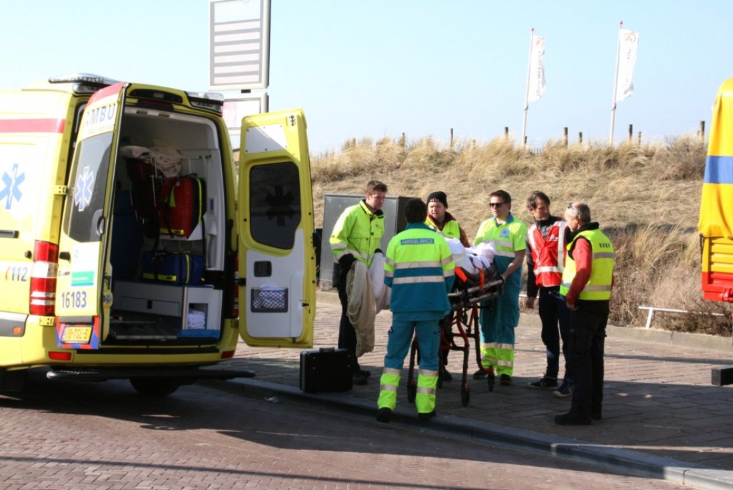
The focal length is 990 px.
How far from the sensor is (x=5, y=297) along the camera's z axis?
8.26m

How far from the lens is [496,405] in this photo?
30.1 ft

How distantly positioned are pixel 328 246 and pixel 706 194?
457 inches

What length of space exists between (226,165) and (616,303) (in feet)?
25.8

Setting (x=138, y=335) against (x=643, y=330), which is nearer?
(x=138, y=335)

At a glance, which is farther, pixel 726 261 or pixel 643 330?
pixel 643 330

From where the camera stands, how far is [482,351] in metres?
10.6

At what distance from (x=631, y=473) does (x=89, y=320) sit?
4159mm

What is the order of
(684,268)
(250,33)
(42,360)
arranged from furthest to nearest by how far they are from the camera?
(684,268), (250,33), (42,360)

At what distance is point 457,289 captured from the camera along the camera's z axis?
364 inches

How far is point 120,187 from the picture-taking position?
9836mm

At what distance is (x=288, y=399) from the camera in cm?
971

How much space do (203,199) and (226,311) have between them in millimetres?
1073

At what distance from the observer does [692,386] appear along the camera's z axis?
1014 centimetres

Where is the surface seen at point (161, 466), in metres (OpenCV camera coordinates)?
(-1.38, 1.49, 6.70)

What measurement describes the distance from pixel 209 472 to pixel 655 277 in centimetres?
1077

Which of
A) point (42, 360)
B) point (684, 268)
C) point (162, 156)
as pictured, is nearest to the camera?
point (42, 360)

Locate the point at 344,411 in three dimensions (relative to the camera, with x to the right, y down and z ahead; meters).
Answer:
(-0.20, 1.53, 9.18)

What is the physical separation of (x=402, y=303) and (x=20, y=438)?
10.5 feet

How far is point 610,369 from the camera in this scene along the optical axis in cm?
1122

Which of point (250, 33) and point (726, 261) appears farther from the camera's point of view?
point (250, 33)

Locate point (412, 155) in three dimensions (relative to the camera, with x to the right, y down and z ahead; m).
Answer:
(1.37, -2.70, 29.86)

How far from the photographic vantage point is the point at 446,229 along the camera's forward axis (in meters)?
10.3
